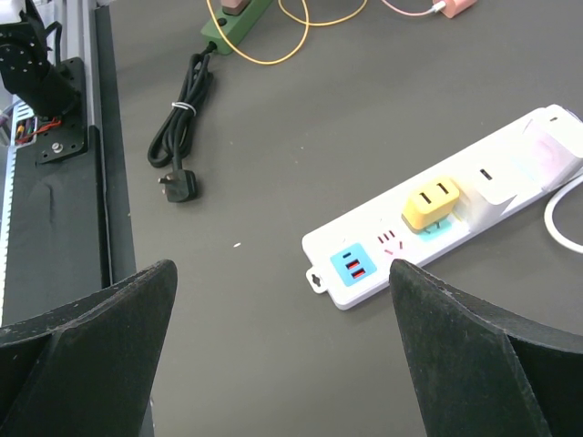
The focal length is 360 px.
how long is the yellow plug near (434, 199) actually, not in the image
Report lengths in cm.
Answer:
around 5.2 cm
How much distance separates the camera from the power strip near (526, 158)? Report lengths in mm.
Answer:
around 339 mm
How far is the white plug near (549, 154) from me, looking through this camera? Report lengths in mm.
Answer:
around 315 mm
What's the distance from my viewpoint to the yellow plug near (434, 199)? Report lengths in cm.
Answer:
around 30.5 cm
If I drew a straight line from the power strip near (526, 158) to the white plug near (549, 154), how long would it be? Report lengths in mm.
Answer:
around 24 mm
